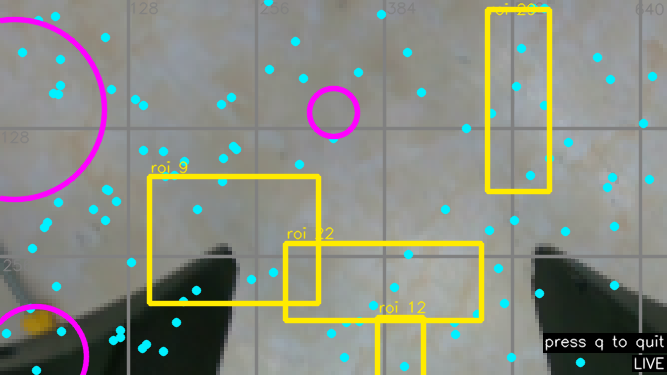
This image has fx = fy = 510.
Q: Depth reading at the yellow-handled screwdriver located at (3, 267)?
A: 12.2 in
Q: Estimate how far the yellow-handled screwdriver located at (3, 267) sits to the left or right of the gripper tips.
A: left 9.4 in
